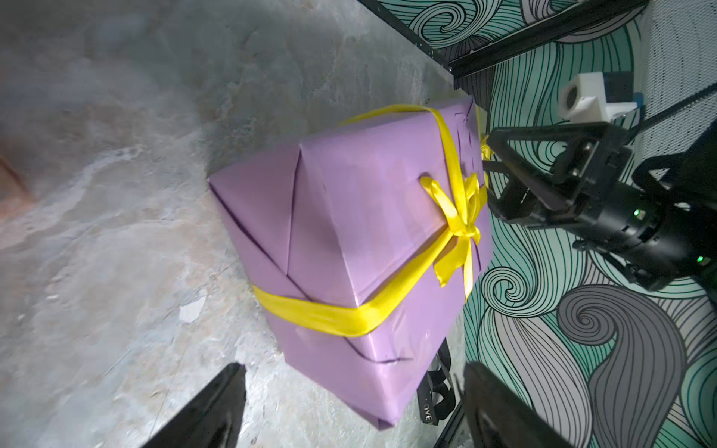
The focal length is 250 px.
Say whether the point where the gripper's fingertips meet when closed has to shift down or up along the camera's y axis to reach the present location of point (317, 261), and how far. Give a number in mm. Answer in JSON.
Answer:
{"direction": "up", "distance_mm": 34}

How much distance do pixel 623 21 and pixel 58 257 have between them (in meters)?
0.786

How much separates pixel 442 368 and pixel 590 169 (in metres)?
0.419

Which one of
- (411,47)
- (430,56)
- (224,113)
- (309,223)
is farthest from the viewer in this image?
(430,56)

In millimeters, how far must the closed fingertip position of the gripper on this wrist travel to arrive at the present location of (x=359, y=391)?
79

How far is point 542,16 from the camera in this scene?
0.479 meters

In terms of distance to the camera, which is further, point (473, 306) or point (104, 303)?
point (473, 306)

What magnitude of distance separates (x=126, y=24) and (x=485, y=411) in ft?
0.888

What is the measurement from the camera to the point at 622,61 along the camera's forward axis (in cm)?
44.5

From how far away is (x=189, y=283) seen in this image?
186 mm

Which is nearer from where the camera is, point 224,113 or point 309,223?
point 309,223

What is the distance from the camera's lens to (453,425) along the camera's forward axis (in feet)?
1.874

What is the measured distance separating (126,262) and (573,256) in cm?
71.9

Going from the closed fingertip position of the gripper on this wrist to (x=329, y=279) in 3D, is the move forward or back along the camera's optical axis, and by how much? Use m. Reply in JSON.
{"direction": "forward", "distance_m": 0.038}

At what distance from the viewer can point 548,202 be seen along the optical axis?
0.688 ft

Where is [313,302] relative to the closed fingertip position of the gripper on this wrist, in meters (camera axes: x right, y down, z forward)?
(-0.023, -0.010, 0.051)

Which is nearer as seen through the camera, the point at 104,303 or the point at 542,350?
the point at 104,303

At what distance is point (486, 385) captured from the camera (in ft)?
0.258

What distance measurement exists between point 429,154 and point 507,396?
15.0 cm

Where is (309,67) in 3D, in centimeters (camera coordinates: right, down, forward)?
(-4.7, -16.0, 26.6)

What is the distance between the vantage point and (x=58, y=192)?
0.140 metres

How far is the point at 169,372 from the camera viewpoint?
0.584ft

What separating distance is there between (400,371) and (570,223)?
0.642 ft

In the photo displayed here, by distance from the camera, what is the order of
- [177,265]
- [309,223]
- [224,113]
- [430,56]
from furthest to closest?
[430,56] → [224,113] → [177,265] → [309,223]

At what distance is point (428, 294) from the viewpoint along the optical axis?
0.182m

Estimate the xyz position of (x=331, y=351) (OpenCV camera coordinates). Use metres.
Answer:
(-0.014, 0.074, 0.162)

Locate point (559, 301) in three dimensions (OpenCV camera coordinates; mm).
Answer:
(460, 152, 559)
